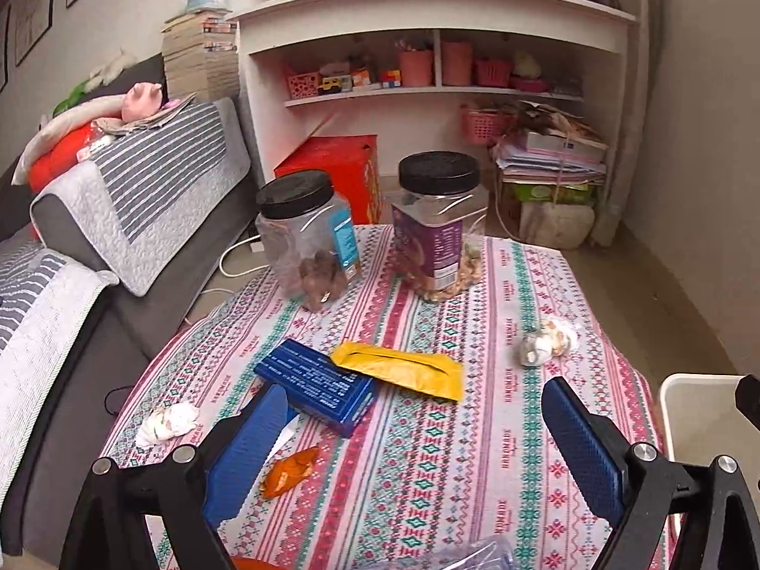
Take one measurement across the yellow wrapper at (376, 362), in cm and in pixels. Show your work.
True size ≈ 13.4 cm
Opposite edges: (329, 352), (463, 381)
Size in the image = √((463 - 329)² + (381 - 352)²) = 137 px
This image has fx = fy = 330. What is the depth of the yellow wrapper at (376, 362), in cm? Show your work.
Depth = focal length · true size / size in the image = 330 · 13.4 / 137 = 32.3 cm
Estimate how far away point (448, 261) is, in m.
0.39
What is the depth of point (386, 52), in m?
0.88
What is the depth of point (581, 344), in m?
0.35
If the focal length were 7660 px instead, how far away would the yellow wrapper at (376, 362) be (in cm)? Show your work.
Depth = focal length · true size / size in the image = 7660 · 13.4 / 137 = 749.2 cm
